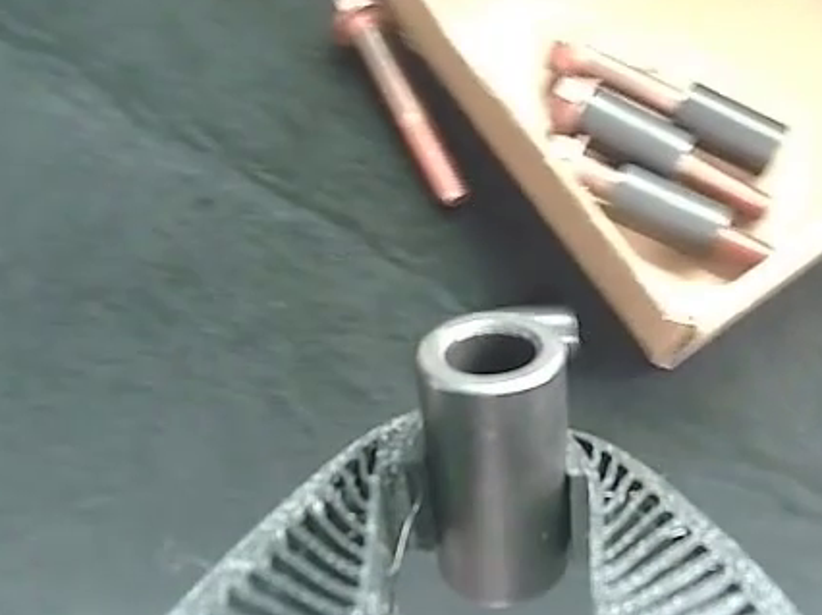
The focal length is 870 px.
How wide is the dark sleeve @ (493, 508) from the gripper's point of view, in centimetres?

2.0 centimetres

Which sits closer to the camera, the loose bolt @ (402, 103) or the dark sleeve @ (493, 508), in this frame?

The dark sleeve

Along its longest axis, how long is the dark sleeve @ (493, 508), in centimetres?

4.3 centimetres

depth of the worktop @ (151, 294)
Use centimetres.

27.8 centimetres

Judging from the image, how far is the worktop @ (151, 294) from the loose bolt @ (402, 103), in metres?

0.103 metres

